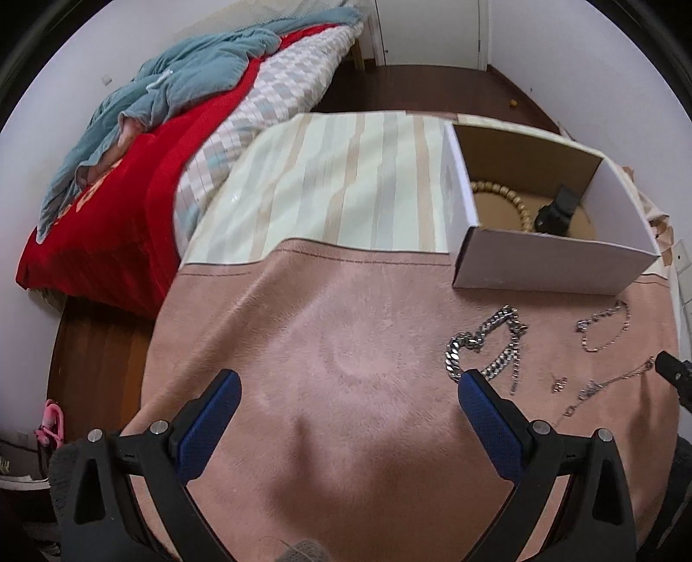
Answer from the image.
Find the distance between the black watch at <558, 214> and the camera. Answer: Around 5.6 inches.
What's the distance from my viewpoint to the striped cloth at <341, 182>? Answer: Around 9.7 inches.
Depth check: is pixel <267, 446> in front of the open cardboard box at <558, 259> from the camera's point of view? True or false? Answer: False.
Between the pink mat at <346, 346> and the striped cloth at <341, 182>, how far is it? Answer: Around 6.3 inches.
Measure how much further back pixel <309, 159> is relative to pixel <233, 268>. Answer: Around 2.0 inches.
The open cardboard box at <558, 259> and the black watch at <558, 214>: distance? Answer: Around 1.6 inches.
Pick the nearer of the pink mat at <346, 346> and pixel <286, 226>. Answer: The pink mat at <346, 346>.
